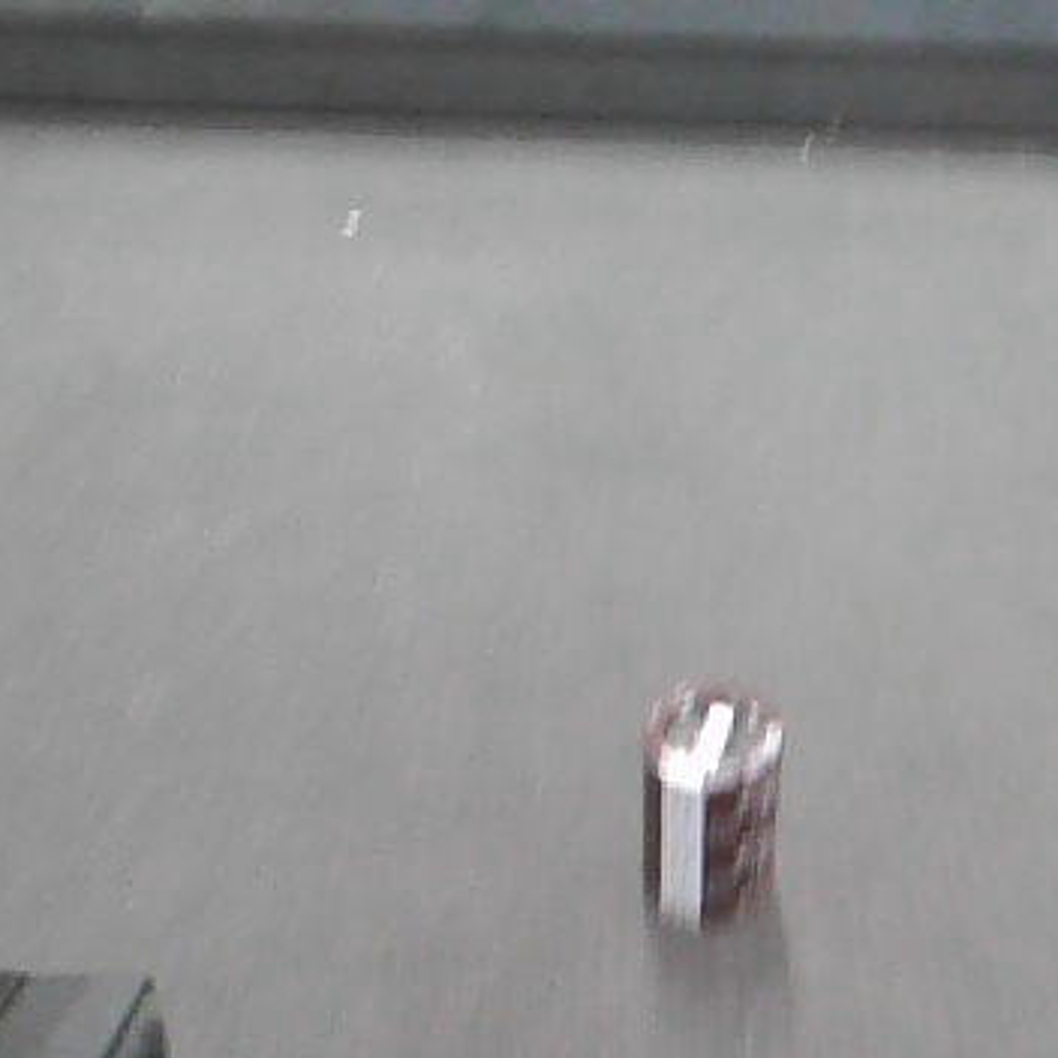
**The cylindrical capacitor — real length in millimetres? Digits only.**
51

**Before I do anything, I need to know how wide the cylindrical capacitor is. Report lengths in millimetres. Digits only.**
27

